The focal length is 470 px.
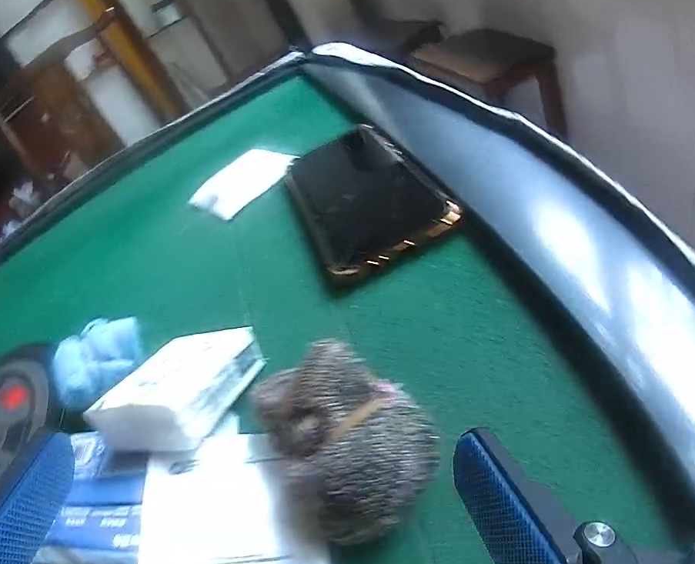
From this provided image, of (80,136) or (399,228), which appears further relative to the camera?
(80,136)

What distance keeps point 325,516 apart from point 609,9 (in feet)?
3.664

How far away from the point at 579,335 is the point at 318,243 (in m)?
0.151

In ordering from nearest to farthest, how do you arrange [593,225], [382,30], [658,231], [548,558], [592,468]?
[548,558] → [592,468] → [658,231] → [593,225] → [382,30]

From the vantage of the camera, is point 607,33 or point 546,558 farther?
point 607,33

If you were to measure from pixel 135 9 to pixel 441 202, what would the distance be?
222.8 centimetres

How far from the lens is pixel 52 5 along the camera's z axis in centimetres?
169.8

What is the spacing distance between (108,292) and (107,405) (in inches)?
8.10

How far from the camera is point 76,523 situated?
165 mm

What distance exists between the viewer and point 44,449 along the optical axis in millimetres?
81

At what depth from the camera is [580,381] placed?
6.33 inches

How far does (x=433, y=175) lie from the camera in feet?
0.904

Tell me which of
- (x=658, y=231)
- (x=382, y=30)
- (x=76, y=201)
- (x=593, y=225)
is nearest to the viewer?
(x=658, y=231)

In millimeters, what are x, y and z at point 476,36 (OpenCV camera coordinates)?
(418, -735, 1268)

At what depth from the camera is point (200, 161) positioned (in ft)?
1.566

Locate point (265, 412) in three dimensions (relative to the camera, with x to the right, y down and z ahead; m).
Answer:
(-0.028, 0.045, 0.160)

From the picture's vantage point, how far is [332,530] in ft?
0.430

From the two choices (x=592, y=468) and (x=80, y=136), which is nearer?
(x=592, y=468)

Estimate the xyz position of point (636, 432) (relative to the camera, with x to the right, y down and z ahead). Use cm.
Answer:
(10.3, 4.9, 13.7)

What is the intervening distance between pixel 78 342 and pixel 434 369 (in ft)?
0.645

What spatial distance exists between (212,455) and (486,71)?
113.5 cm

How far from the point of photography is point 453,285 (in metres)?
0.220

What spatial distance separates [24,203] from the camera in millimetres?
2093
